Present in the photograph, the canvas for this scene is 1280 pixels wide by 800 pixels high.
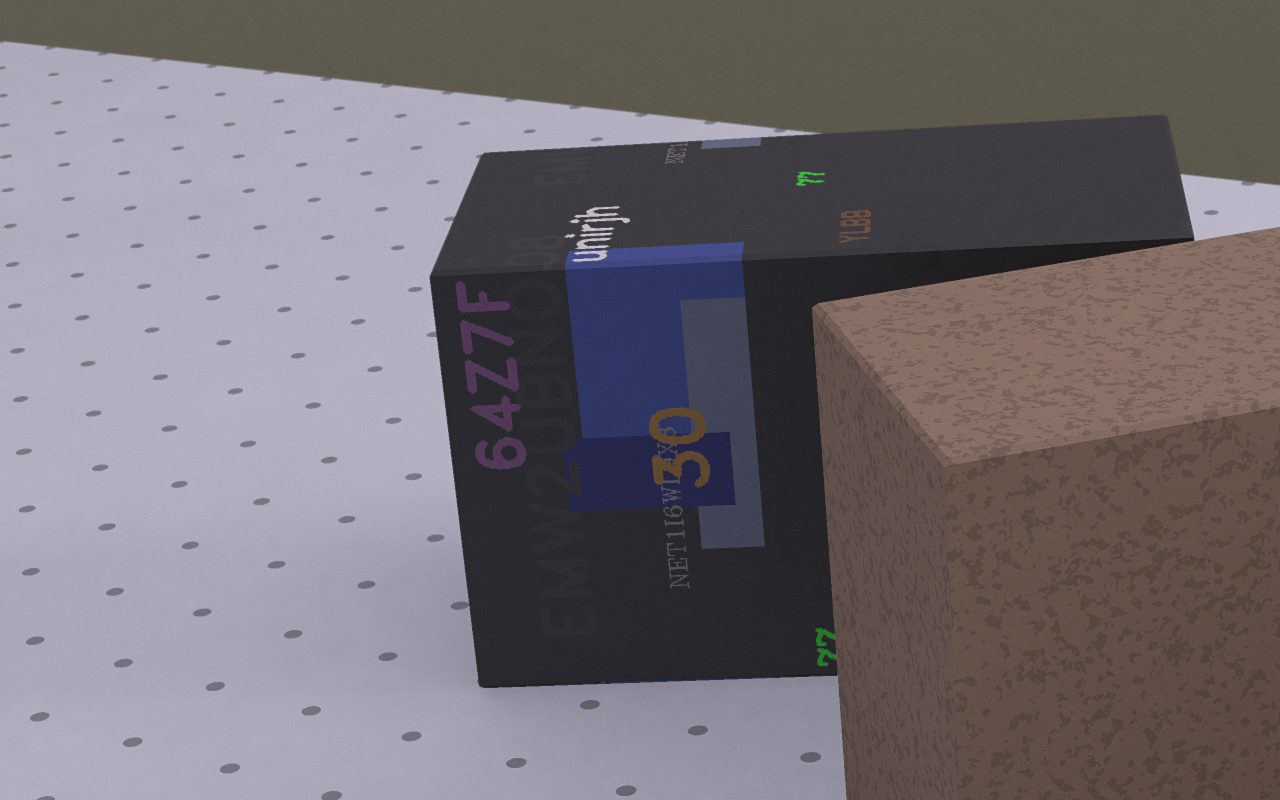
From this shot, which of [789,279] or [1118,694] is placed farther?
[789,279]

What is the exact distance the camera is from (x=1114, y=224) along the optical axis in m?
0.501

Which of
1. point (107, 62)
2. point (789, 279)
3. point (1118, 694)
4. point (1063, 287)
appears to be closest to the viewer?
point (1118, 694)

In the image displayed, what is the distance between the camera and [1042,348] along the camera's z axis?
41.9 centimetres

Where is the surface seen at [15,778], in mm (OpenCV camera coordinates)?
(-106, 64, 524)

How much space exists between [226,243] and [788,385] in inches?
11.50

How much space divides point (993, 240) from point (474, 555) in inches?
4.12

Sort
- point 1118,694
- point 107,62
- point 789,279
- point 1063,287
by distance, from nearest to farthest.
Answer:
point 1118,694 < point 1063,287 < point 789,279 < point 107,62

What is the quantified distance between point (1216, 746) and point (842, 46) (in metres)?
2.957

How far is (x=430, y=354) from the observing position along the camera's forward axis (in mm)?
689

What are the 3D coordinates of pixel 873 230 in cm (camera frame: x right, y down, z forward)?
(3.8, -2.8, 50.9)

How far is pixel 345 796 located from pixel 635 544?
0.065 meters

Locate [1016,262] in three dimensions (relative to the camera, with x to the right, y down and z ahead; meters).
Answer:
(0.061, -0.022, 0.499)

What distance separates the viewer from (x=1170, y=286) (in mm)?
437

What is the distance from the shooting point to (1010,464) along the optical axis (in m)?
0.390

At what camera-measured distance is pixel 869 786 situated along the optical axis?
0.458 meters

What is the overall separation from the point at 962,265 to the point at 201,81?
0.452 meters

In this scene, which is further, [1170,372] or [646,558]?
[646,558]

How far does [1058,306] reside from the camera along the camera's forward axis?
43.3 cm

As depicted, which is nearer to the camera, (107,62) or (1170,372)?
(1170,372)

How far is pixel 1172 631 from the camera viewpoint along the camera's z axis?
1.329ft

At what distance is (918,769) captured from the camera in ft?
1.401

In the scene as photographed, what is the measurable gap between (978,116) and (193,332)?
241.0 centimetres
